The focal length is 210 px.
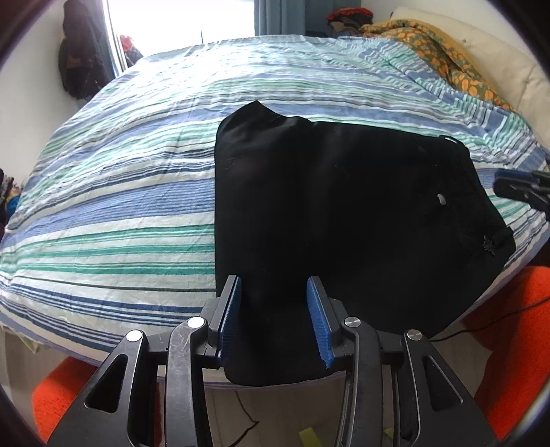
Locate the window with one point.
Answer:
(183, 23)

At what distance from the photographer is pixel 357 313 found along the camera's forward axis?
0.428 ft

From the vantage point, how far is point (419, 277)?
139 mm

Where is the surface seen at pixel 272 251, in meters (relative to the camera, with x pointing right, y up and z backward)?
(0.001, -0.018, -0.147)

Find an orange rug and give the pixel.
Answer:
[508,344]

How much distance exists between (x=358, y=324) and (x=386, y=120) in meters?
0.44

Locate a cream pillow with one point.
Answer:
(498, 55)

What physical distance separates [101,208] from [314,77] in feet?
1.99

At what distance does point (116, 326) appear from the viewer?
0.13 m

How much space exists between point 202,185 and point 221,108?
22.9 cm

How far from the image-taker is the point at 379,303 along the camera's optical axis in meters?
0.13

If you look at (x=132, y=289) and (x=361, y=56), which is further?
(x=361, y=56)

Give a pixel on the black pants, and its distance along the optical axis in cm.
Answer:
(337, 213), 15.9 cm

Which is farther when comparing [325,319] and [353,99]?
[353,99]

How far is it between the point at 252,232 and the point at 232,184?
4.8cm

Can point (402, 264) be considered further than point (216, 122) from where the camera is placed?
No

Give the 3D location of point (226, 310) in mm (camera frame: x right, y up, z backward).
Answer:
(-20, -37, -86)

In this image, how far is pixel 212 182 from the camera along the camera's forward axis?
0.23m

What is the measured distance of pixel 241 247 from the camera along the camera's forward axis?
15.1 centimetres

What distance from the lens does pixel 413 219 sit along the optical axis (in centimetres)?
16.3

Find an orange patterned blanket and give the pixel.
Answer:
(443, 58)

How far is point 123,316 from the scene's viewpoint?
0.14 meters

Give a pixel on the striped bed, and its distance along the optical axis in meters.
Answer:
(120, 192), 0.223 meters
